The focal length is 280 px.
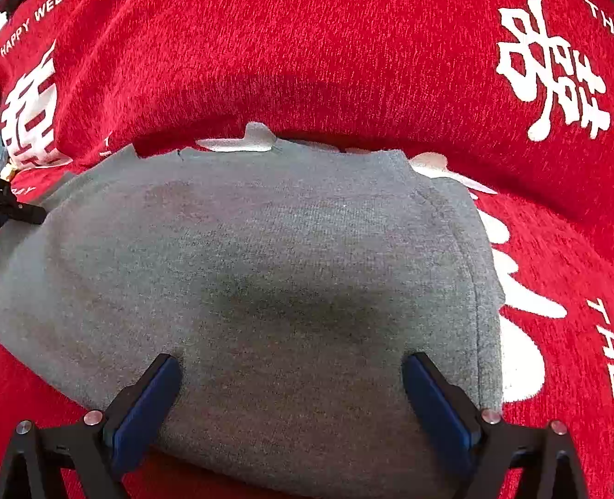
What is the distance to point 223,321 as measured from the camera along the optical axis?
0.380 ft

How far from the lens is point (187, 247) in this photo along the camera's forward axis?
144mm

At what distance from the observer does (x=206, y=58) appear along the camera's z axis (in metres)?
0.241

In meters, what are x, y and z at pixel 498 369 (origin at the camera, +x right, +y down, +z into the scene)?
(0.085, 0.049, 0.095)

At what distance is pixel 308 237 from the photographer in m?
0.147

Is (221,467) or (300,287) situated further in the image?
(300,287)

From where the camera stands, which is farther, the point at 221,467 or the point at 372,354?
the point at 372,354

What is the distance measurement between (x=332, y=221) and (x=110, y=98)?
0.393m

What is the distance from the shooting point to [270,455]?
0.252 ft

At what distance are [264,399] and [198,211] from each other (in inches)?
4.73

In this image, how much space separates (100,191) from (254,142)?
0.183 meters

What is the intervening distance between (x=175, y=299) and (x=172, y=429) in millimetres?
61

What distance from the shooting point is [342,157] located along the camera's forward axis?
255 millimetres

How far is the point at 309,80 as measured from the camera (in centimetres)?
23.3

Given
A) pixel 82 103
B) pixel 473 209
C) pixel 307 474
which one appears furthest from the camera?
pixel 82 103

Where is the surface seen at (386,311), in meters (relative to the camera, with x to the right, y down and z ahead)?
(0.035, 0.026, 0.118)

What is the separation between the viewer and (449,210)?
17.1cm

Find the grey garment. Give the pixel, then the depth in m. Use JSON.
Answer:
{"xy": [278, 287], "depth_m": 0.126}
